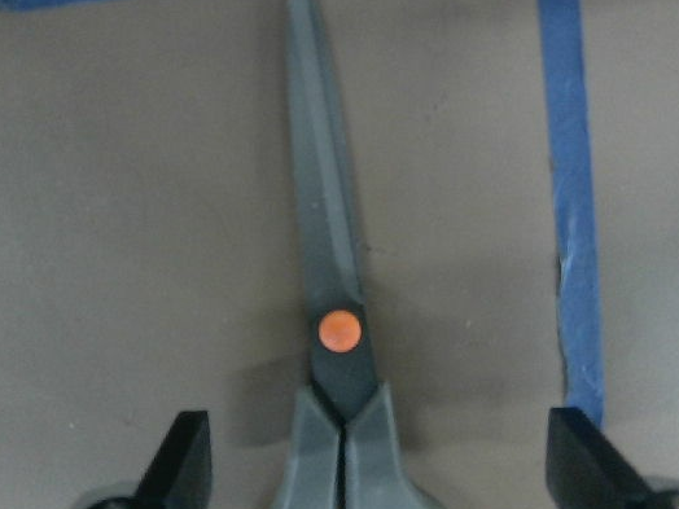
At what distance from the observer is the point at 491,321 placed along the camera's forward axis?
0.494ft

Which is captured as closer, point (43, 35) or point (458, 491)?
point (43, 35)

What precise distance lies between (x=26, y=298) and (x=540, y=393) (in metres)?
0.129

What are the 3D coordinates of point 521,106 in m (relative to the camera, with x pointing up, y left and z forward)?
(0.035, -0.043, 0.142)

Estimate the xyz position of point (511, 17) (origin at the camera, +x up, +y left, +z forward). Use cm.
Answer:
(5.5, -3.9, 13.8)

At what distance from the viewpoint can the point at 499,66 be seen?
14.0 centimetres

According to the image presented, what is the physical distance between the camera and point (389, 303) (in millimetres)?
148

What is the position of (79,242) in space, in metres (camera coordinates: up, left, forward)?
(0.003, 0.061, 0.140)

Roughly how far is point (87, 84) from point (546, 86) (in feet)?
0.346

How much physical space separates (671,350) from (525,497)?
2.13 inches

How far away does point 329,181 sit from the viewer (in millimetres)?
140

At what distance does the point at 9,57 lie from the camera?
0.132m

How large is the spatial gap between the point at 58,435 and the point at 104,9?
102 millimetres

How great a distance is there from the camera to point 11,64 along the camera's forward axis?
13.2 centimetres

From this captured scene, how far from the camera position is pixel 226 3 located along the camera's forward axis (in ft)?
0.437

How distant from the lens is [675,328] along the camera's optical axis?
0.506 ft

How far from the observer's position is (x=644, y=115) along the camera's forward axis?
0.144 meters

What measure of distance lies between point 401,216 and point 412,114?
2.4 centimetres
